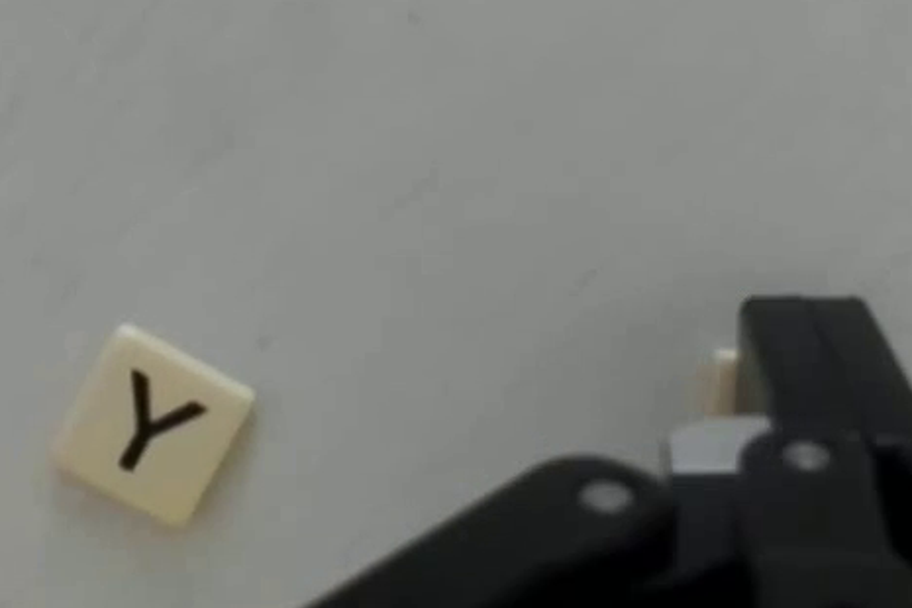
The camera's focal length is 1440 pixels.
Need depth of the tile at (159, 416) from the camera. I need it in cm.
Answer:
Approx. 17.2 cm.
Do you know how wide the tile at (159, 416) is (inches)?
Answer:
Approx. 0.7 in.
